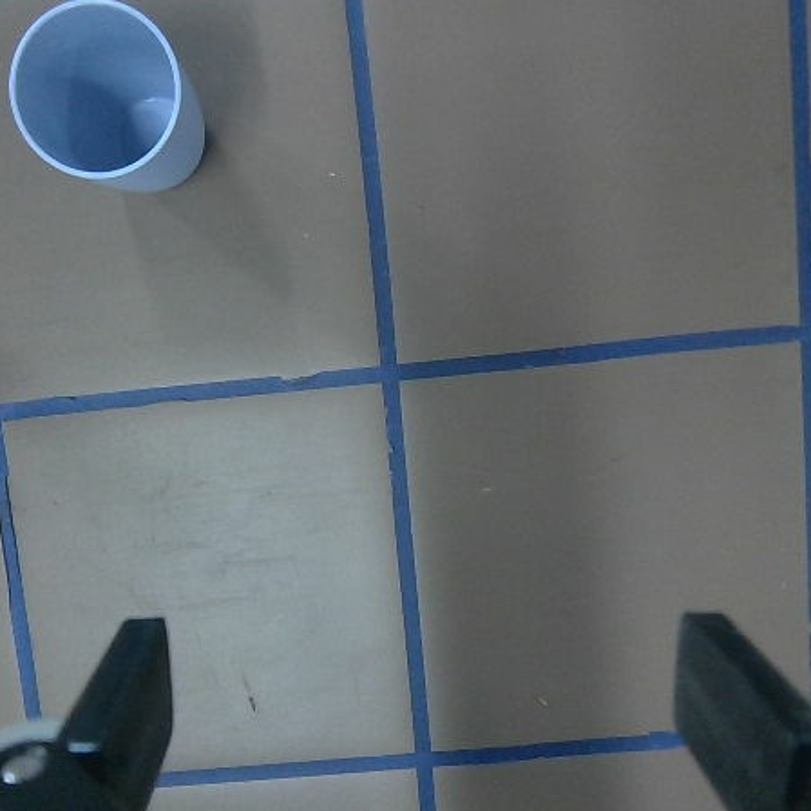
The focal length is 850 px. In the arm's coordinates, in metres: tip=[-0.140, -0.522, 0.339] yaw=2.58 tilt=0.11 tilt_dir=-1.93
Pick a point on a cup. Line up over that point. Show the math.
Cup: pixel (105, 107)
Spot straight below the gripper: (407, 440)
Gap right in the picture ≈ -0.162 m
Gap up in the picture ≈ 0.189 m
Picture right, in the arm's axes = (cos(yaw), sin(yaw)) = (cos(2.58), sin(2.58)) = (-0.846, 0.533)
Picture up, in the arm's axes = (-sin(yaw), cos(yaw)) = (-0.533, -0.846)
Move = gap right × picture right + gap up × picture up = -0.162 × (-0.846, 0.533) + 0.189 × (-0.533, -0.846) = (0.036, -0.246) m
New position = tip + move = (-0.140, -0.522) + (0.036, -0.246) = (-0.104, -0.768) m
Distance to move = √(0.036² + (-0.246)²) = 0.249 m
Lined up before moving (within 0.02 m)? 0.249 ≥ 0.02, so no
